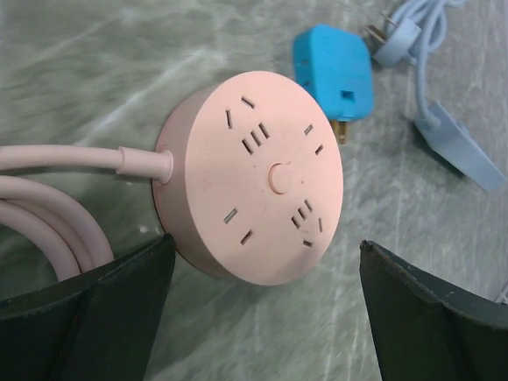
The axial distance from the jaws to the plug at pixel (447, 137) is 16.0 cm.
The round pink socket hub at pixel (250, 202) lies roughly 2.0 cm from the fingertips.
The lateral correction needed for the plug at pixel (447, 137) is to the right.
